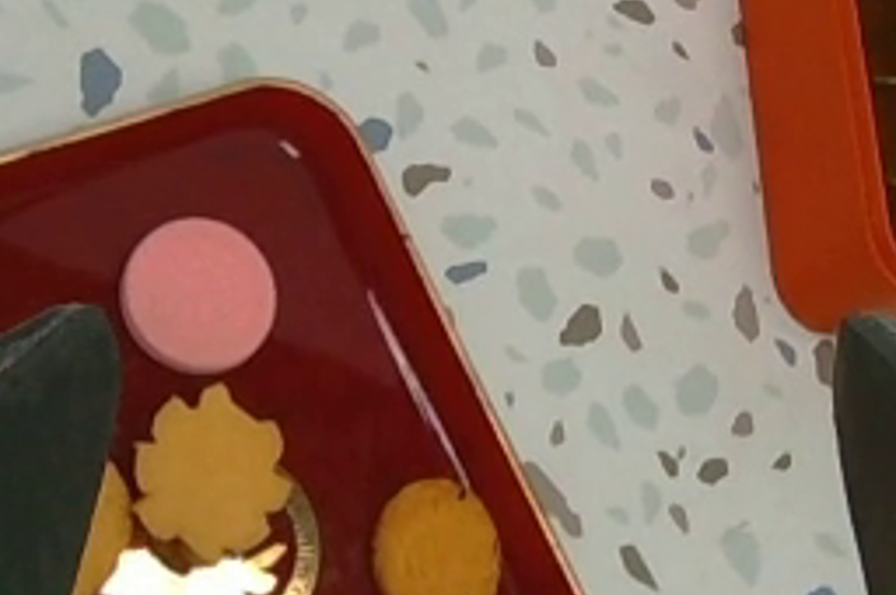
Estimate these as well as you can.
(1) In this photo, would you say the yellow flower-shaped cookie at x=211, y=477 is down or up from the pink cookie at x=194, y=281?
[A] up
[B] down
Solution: B
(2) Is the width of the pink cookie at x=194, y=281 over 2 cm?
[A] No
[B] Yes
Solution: B
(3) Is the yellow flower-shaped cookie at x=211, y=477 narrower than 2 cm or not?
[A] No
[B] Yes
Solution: A
